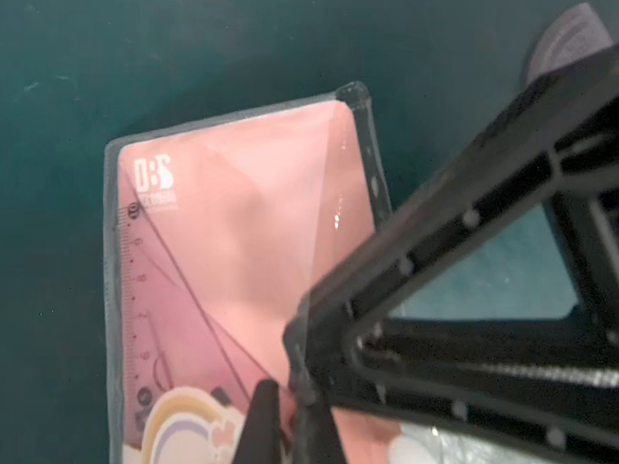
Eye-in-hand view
Input: ok so the spot at <48, 435> and the spot at <379, 263>, which one is further away from the camera in this shot
Output: The spot at <48, 435>
Input: does the spot at <499, 14> sit closer to the lens than the spot at <26, 453> does
Yes or no?
Output: No
Input: Depth to the spot at <55, 299>, please.
Output: 5.5 inches
Input: Report the depth value at the spot at <77, 215>.
Output: 5.6 inches
Input: Measure the spot at <499, 14> to the spot at <26, 453>, straight line.
Output: 8.3 inches
Input: Is the spot at <482, 56> more distant from the camera than 2.8 inches? Yes or no?
Output: Yes
Input: Estimate the distance that separates the spot at <48, 435> and the spot at <77, 215>.
Output: 2.2 inches
